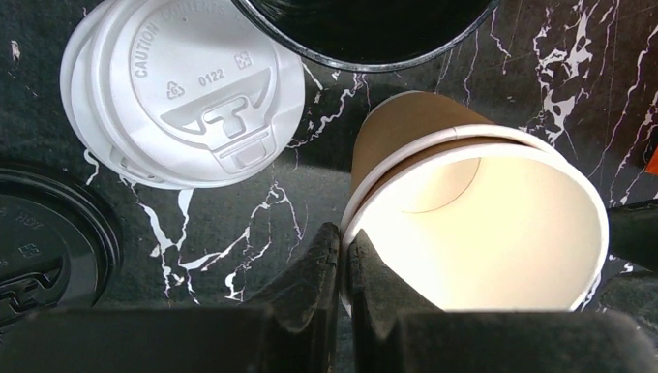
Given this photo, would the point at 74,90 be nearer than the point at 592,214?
No

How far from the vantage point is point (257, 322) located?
3.5 centimetres

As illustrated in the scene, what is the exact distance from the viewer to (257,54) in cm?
17.8

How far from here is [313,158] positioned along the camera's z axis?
23.1 centimetres

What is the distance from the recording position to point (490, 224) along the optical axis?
176 millimetres

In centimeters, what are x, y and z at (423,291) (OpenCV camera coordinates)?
(3.8, 4.2, 16.8)

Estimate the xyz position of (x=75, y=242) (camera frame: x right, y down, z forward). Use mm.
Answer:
(-111, 25, 188)

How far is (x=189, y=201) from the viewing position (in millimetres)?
220

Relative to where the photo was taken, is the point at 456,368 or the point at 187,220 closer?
the point at 456,368

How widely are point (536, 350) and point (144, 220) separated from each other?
216 mm

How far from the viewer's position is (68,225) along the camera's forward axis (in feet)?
0.604

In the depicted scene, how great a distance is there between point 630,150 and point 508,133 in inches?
10.19

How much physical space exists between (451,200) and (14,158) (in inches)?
7.76

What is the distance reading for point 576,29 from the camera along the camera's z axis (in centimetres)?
24.8

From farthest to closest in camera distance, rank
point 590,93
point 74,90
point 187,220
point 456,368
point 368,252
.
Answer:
point 590,93 > point 187,220 > point 74,90 > point 368,252 > point 456,368

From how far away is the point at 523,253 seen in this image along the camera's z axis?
0.159 meters

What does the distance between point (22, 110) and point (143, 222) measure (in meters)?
0.071

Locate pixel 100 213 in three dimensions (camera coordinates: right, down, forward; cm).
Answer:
(-10.5, 1.2, 19.8)

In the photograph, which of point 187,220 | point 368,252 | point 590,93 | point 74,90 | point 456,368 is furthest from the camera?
point 590,93

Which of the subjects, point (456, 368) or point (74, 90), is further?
point (74, 90)

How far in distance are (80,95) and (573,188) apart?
18.1 cm

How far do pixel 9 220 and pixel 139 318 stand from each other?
18.6 centimetres

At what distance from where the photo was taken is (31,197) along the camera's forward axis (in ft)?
0.584
